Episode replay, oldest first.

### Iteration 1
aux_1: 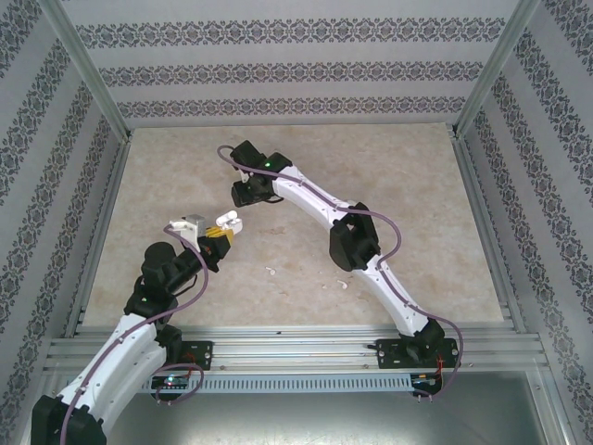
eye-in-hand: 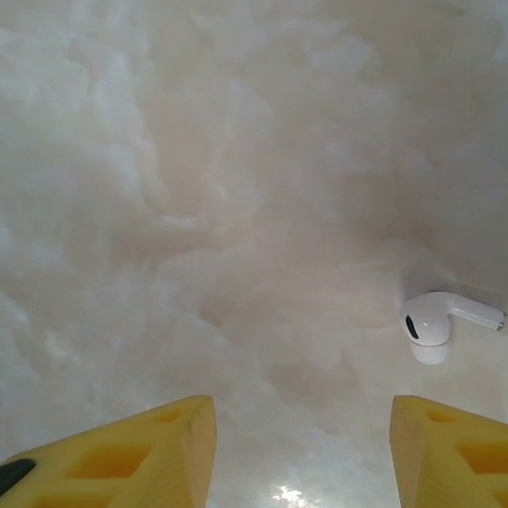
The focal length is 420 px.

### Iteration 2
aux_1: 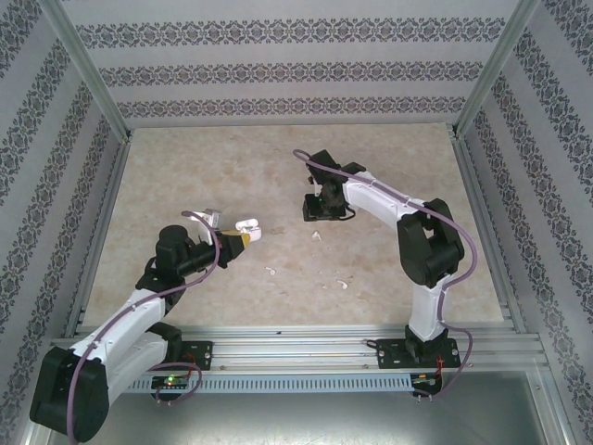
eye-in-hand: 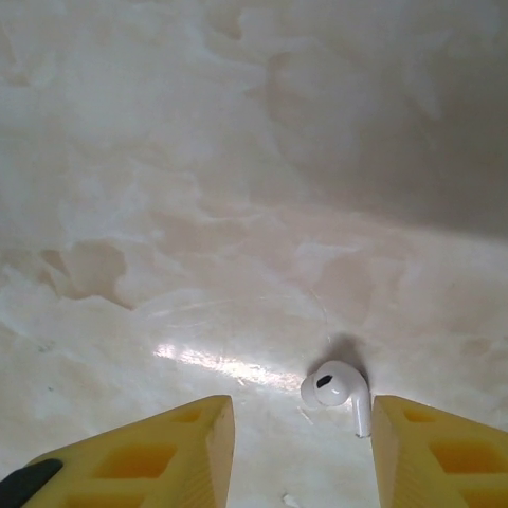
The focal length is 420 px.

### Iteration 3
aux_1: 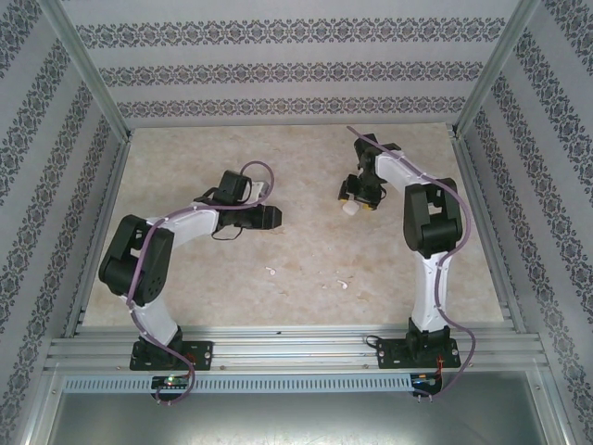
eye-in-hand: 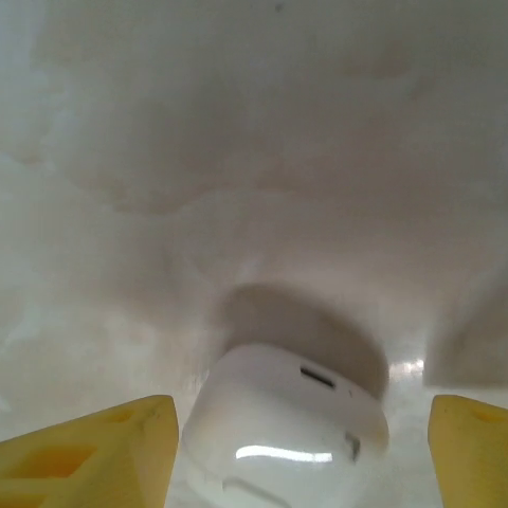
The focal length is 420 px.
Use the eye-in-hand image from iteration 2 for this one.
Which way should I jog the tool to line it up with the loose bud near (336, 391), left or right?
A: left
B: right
B
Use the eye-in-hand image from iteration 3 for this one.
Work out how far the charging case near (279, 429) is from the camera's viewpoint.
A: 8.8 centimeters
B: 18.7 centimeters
A
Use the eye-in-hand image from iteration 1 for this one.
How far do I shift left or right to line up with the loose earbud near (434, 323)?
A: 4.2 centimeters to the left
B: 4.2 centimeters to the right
B
